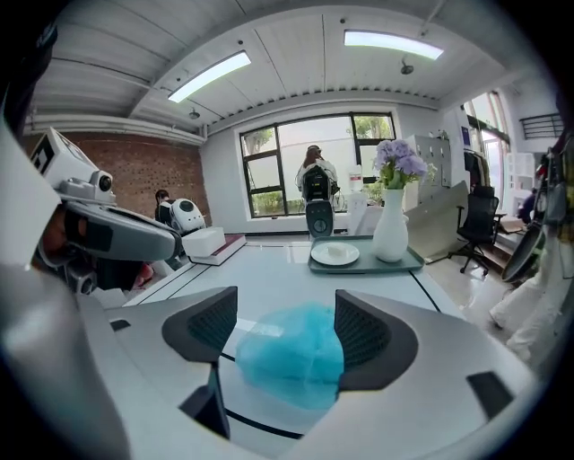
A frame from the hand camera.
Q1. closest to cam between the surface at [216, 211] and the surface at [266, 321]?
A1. surface at [266, 321]

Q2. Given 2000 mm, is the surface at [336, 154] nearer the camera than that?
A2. nope

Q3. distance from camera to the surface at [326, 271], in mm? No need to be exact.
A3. 346

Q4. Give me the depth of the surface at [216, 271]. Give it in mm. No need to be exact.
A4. 417

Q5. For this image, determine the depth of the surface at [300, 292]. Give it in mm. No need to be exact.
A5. 299

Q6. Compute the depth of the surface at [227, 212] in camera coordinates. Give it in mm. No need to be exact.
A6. 3404

